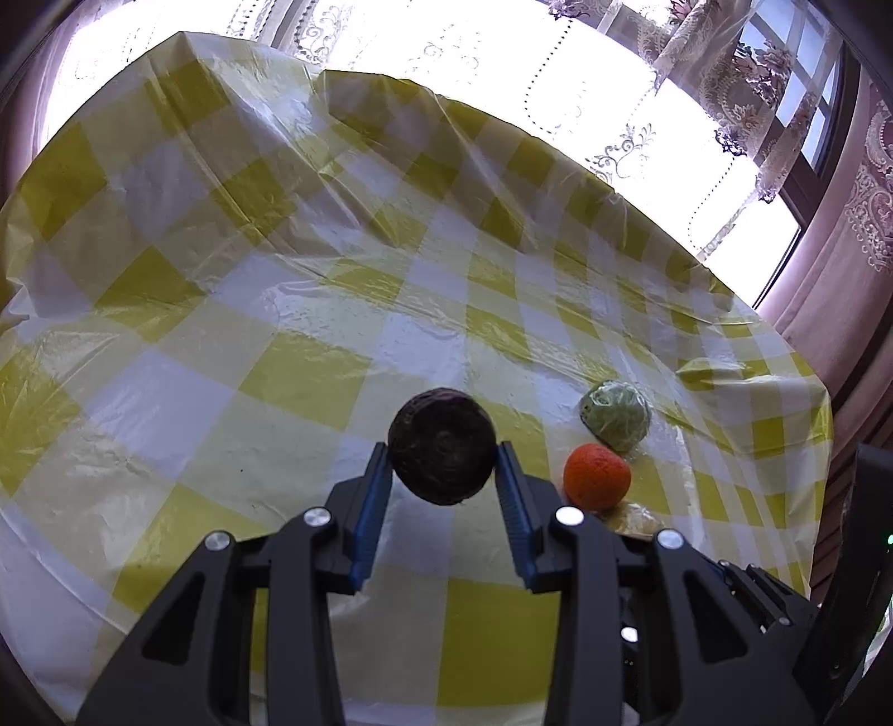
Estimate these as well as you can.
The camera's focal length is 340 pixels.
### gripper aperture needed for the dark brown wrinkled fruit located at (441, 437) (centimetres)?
3.8 cm

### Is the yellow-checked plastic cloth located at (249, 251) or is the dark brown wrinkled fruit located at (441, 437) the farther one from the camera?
the yellow-checked plastic cloth

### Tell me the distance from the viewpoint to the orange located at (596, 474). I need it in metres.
0.158 m

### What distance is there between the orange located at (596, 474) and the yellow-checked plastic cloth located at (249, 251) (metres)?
0.258 m

